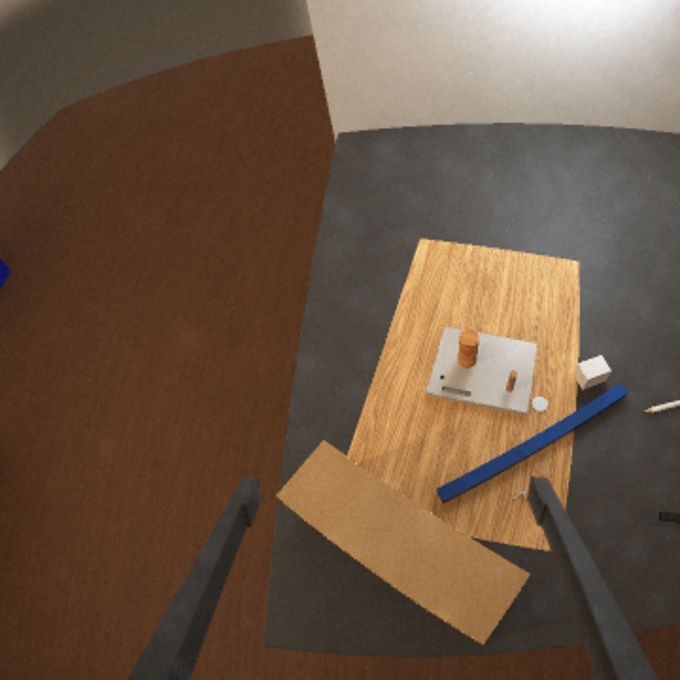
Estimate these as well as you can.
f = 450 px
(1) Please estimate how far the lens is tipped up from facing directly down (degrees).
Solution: 37°
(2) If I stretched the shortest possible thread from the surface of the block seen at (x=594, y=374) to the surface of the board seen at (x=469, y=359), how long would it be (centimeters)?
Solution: 5.6 cm
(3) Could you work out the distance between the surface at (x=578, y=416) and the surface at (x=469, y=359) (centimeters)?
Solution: 15.9 cm
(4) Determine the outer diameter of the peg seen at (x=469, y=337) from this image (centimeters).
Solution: 2.5 cm
